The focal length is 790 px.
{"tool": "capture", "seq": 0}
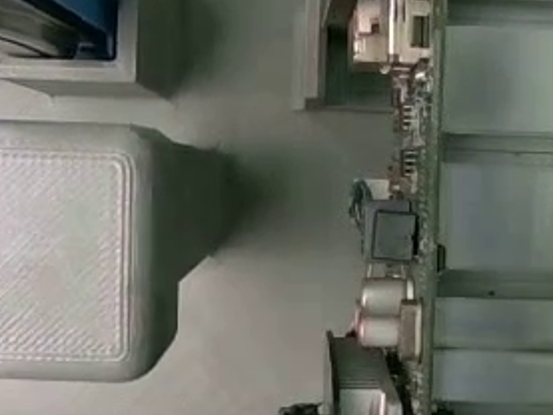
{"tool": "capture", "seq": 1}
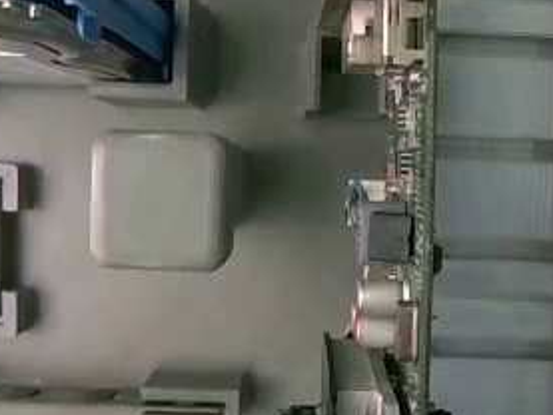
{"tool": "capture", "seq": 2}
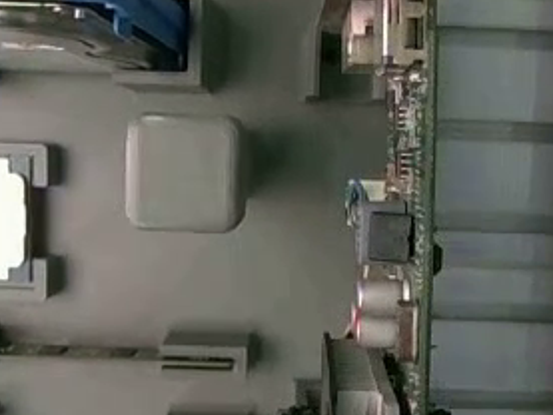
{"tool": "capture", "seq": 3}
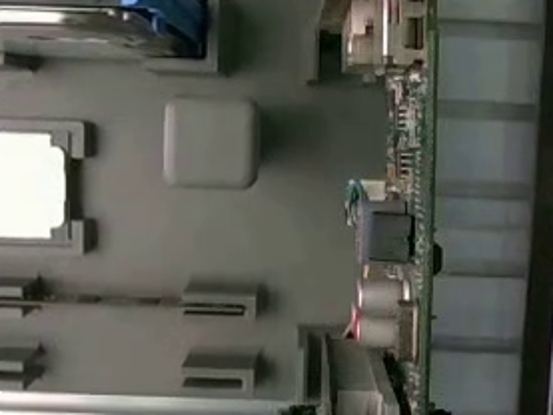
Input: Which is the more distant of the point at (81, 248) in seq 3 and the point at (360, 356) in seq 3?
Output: I think the point at (81, 248) in seq 3.
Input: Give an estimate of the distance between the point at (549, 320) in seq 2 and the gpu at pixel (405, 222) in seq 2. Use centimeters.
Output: Somewhere around 23.1 centimeters.
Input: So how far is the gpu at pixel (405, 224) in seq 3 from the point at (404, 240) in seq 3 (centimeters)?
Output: About 0.3 centimeters, straight-line.
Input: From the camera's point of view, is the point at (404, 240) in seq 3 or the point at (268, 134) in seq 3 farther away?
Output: The point at (268, 134) in seq 3, by depth.
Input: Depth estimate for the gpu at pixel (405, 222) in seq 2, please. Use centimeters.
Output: Roughly 13.6 centimeters.
